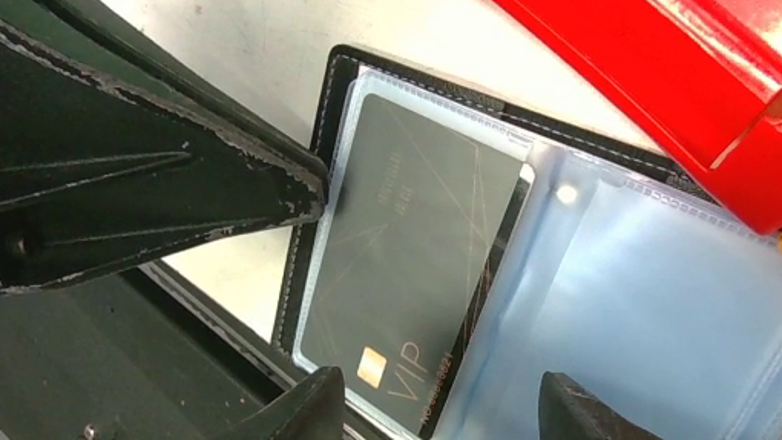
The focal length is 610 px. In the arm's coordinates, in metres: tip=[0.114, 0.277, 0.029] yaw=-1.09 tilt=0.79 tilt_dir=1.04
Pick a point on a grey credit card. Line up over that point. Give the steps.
Grey credit card: at (430, 201)
Where the gripper would land: (474, 361)
Gap right in the image ≈ -0.015 m
Gap up in the image ≈ 0.043 m
Image right, in the arm's axes = (cos(yaw), sin(yaw)) = (cos(-1.09), sin(-1.09)) = (0.462, -0.887)
Image up, in the arm's axes = (-sin(yaw), cos(yaw)) = (0.887, 0.462)
Move = gap right · image right + gap up · image up = -0.015 · (0.462, -0.887) + 0.043 · (0.887, 0.462) = (0.031, 0.033) m
Goal = tip + move = (0.114, 0.277) + (0.031, 0.033) = (0.145, 0.310) m
Distance to move = √(0.031² + 0.033²) = 0.045 m
Lined up already (within 0.02 m)? 0.045 ≥ 0.02, so no
